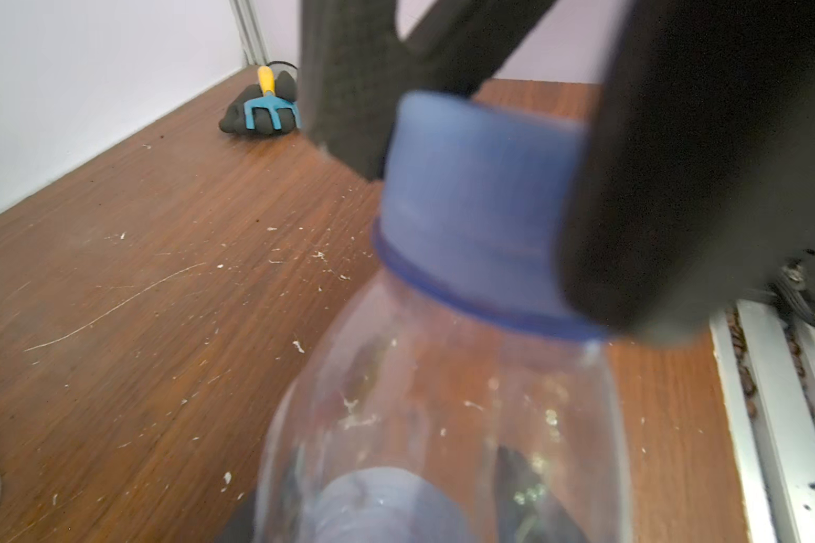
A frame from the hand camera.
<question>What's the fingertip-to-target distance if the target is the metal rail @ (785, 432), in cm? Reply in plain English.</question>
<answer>Roughly 23.9 cm.</answer>
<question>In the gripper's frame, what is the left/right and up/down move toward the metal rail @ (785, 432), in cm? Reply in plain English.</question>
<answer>Move the gripper 21.6 cm to the right and 7.7 cm down.</answer>
